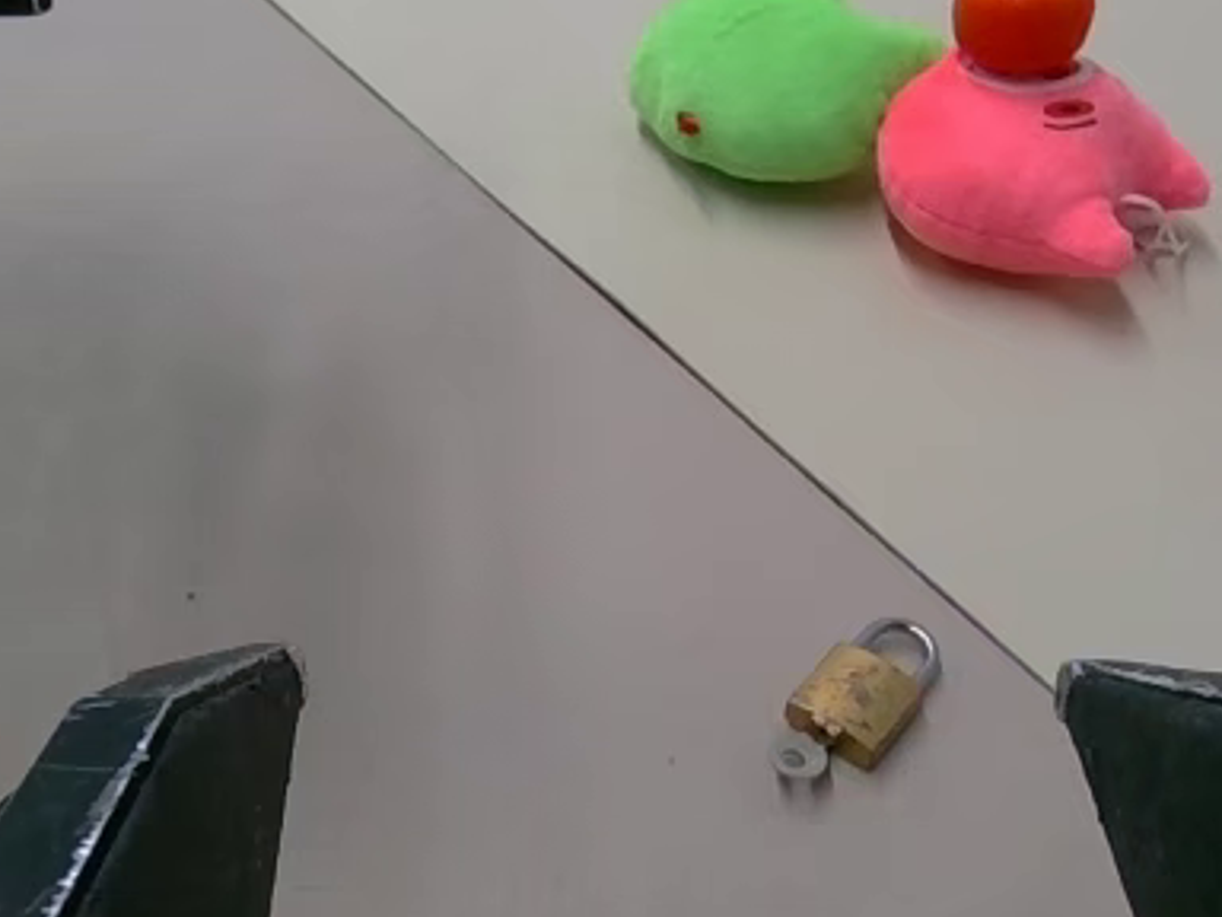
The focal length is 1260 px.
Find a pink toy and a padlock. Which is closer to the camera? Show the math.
Pink toy: pixel (1039, 176), depth ≈ 36.3 cm
Padlock: pixel (860, 698), depth ≈ 27.9 cm
Compare the depths: 27.9 < 36.3
Closer to the camera: padlock
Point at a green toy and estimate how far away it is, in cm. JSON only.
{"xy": [762, 81], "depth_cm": 39.3}
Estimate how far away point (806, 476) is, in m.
0.338
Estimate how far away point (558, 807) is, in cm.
26.8
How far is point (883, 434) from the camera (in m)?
0.347
